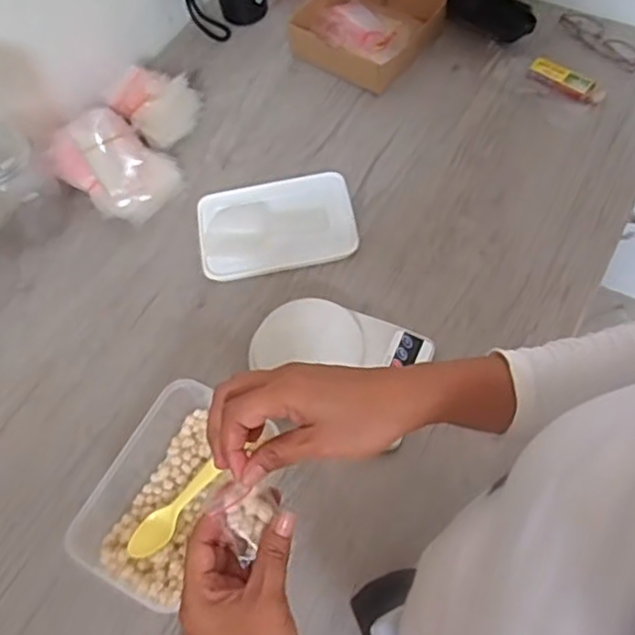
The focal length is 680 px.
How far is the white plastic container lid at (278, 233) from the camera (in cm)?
82.1
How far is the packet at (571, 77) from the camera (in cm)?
88.3
